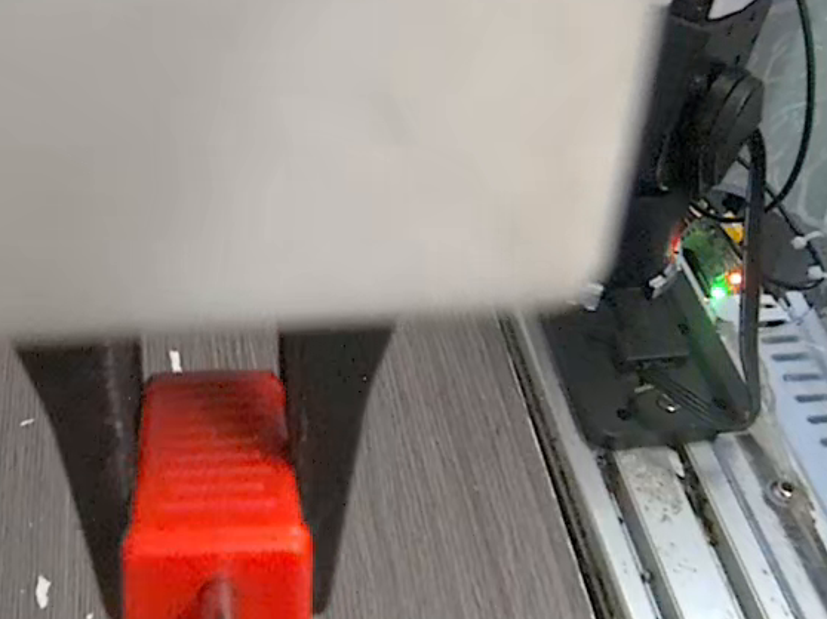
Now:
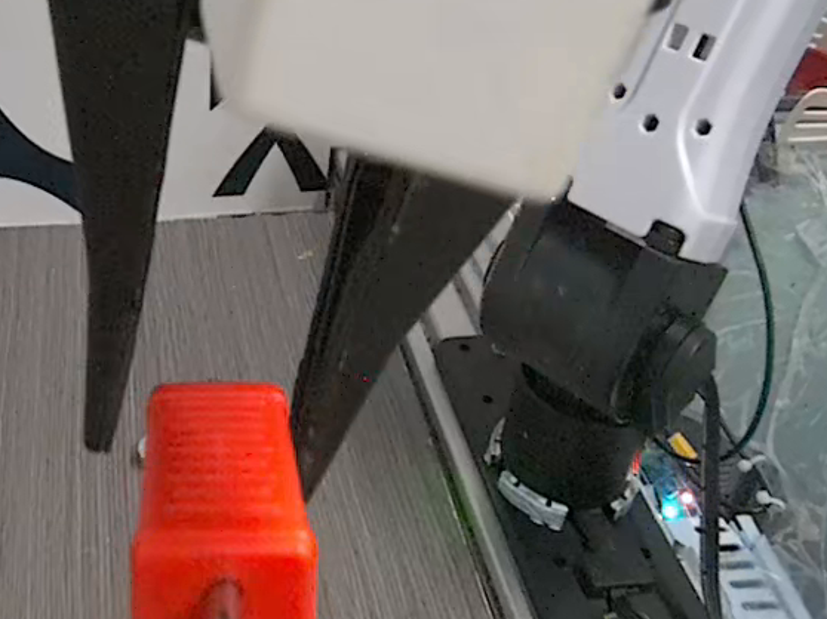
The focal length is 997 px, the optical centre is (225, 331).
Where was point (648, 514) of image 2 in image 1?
[688, 291]
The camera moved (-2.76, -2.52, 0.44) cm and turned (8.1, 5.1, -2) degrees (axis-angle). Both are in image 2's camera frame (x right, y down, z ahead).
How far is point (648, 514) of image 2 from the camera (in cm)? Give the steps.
Match in image 1: (688, 291)
Lens distortion: small, but non-square pixels can throw off triangulation
Estimated depth ≈ 46.9 cm
